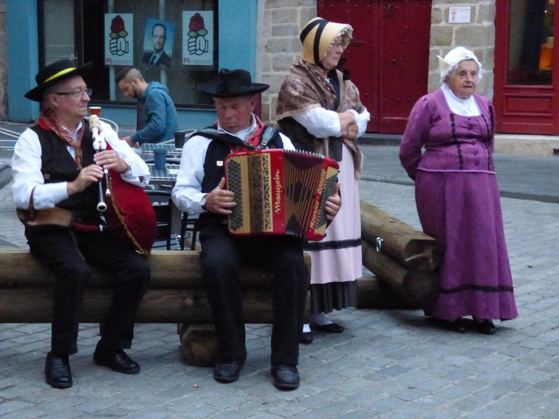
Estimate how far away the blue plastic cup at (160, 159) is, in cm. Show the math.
Opposite edges: (160, 148), (160, 170)
True size ≈ 13.9 cm
Size in the image = 170 − 148 = 22 px
Focal length ≈ 910 px
Depth = focal length × true size ÷ size in the image = 910 × 13.9 ÷ 22 = 575.0 cm
